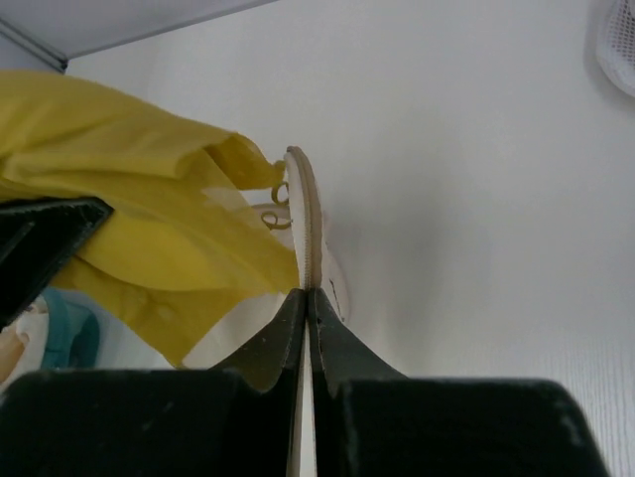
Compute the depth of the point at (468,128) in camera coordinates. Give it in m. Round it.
0.39 m
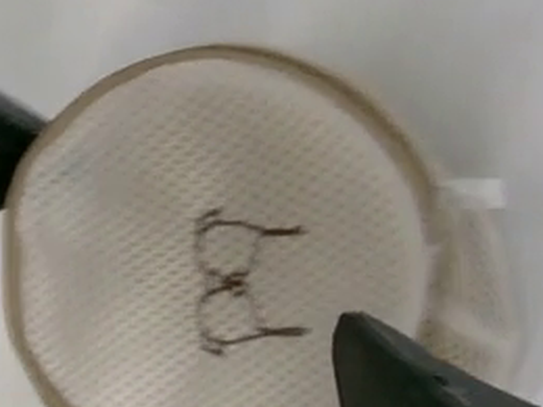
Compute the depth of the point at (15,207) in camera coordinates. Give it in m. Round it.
0.29 m
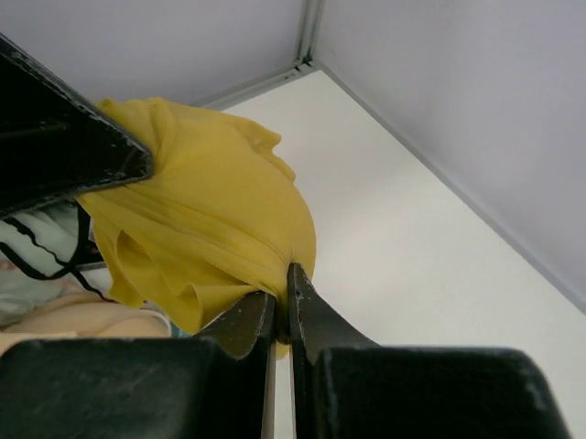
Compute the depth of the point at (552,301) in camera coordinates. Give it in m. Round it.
0.53 m
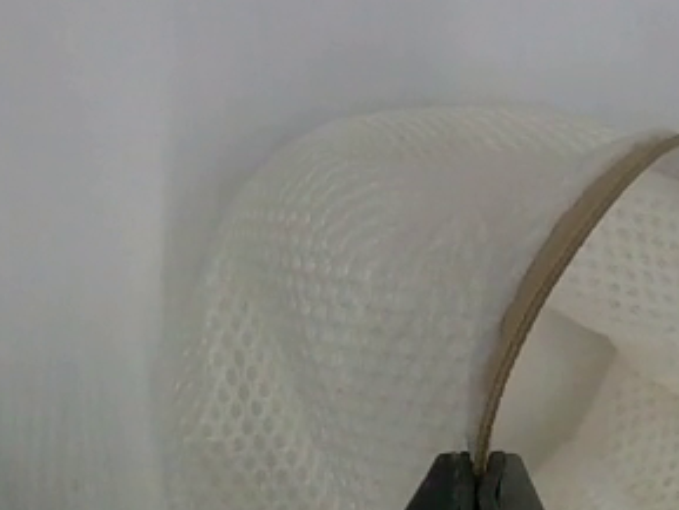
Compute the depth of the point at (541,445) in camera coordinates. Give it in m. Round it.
0.24 m
